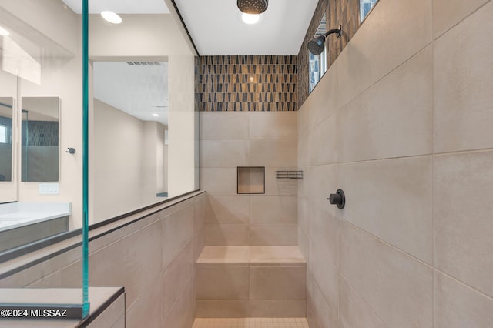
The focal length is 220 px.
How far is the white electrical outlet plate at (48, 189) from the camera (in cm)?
54.8
